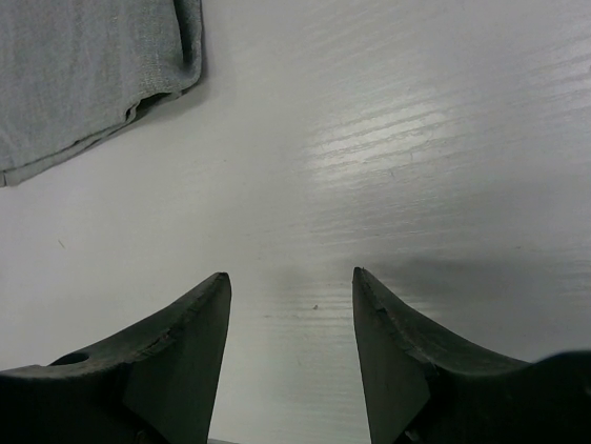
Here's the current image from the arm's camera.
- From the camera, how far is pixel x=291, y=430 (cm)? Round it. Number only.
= 21
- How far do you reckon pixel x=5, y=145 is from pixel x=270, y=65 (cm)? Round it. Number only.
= 26
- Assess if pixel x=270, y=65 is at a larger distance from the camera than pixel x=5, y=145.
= No.
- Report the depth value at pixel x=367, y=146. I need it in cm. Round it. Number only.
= 17
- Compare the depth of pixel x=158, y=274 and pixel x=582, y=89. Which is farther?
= pixel x=158, y=274
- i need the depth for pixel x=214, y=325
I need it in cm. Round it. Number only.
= 12
